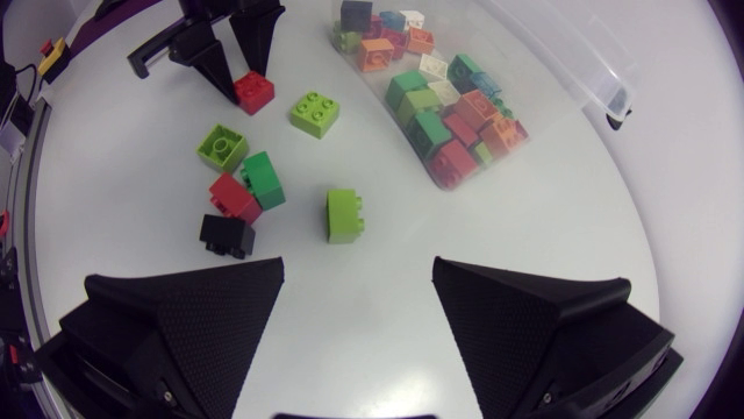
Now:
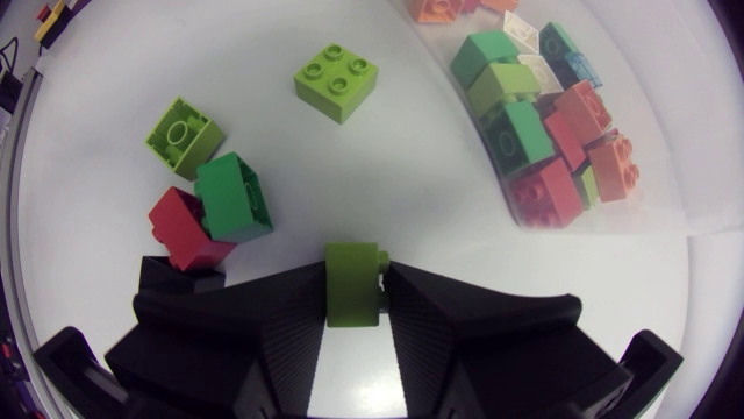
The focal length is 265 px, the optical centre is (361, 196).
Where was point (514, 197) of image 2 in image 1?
[432, 170]
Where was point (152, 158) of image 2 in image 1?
[193, 166]
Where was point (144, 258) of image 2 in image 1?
[206, 216]
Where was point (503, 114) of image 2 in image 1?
[416, 121]
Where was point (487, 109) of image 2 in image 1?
[408, 121]
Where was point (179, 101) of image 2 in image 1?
[219, 126]
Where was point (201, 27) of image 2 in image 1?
hidden
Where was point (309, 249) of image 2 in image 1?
[309, 210]
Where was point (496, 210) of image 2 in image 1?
[423, 180]
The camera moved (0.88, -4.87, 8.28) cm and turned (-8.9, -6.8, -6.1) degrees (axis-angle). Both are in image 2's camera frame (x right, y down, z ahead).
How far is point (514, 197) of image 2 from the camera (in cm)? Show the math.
Match in image 1: (432, 170)
Lens distortion: too large to triangulate
Depth ≈ 12.6 cm
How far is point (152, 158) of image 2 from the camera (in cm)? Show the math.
Match in image 1: (193, 166)
Lens distortion: too large to triangulate
Depth ≈ 12.3 cm
